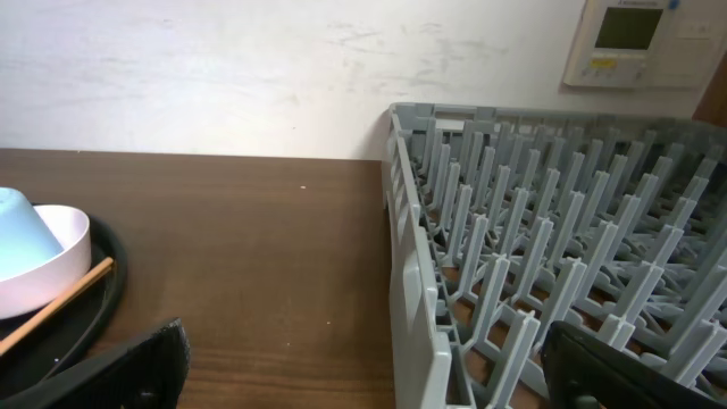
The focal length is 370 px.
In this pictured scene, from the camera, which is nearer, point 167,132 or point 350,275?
point 350,275

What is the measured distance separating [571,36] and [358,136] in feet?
1.125

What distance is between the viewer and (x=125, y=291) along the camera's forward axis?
1.113ft

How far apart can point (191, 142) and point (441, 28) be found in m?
0.429

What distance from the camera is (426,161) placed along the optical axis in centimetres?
55.2

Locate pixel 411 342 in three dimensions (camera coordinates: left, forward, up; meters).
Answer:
(-0.031, 0.220, -0.084)

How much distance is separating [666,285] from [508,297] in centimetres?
18.0

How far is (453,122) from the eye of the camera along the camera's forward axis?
57.4 cm

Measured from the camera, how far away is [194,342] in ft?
0.963

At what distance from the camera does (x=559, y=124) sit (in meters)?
0.557

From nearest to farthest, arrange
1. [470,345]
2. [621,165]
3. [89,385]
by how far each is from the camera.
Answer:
[89,385], [470,345], [621,165]

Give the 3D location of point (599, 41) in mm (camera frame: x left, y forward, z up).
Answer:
(-343, 524, 232)

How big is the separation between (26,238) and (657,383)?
405mm

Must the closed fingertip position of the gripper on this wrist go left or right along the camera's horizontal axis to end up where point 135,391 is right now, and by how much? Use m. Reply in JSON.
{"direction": "left", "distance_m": 0.046}

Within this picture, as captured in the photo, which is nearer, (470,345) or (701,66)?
(470,345)

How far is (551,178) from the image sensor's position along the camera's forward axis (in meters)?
0.406

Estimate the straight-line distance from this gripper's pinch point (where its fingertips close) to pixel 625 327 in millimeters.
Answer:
183

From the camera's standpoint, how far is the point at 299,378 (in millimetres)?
270

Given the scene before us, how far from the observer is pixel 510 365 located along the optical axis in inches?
8.49

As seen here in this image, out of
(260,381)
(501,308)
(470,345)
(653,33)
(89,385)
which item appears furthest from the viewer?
(653,33)

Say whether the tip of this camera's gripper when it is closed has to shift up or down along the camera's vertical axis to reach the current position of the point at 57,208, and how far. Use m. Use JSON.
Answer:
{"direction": "up", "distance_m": 0.030}

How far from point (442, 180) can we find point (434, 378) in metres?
0.343

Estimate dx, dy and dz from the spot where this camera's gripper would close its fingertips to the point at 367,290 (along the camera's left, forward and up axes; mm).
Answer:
(-7, 256, -48)

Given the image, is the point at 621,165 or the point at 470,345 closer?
the point at 470,345

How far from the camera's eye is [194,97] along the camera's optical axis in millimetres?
569

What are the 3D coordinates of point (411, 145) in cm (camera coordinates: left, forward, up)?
(-7.7, 55.5, 8.6)

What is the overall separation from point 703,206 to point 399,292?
482 millimetres
